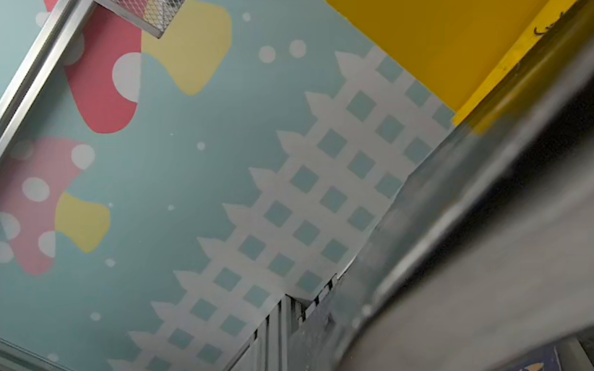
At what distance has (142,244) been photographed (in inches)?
27.03

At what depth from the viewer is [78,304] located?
0.725 meters

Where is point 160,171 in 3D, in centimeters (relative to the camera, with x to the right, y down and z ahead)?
(-17.0, -2.0, 64.2)

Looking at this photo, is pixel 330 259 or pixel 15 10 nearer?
pixel 15 10

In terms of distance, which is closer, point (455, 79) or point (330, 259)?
point (455, 79)

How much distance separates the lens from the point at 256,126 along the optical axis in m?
0.619

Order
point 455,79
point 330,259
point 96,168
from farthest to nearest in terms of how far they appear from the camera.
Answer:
1. point 330,259
2. point 96,168
3. point 455,79

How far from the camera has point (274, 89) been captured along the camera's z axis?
60.0 centimetres

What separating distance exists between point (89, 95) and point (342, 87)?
11.91 inches

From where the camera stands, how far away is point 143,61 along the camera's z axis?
581 millimetres

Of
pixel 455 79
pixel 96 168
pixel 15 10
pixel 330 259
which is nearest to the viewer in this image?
pixel 455 79

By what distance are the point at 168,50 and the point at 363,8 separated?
1.385ft

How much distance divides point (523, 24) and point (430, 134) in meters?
0.433

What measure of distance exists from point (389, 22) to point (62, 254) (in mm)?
616

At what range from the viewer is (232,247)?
694mm

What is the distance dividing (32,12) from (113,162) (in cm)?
18.2

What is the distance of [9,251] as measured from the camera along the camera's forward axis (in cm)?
68.5

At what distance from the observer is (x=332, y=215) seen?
67.8 cm

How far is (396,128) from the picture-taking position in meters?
0.625

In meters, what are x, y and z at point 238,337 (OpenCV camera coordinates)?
(-0.082, 0.208, 0.761)

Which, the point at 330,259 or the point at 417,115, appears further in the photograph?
the point at 330,259

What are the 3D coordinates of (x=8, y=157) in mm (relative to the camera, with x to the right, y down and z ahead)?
(-346, -36, 629)

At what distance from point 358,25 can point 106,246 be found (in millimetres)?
572
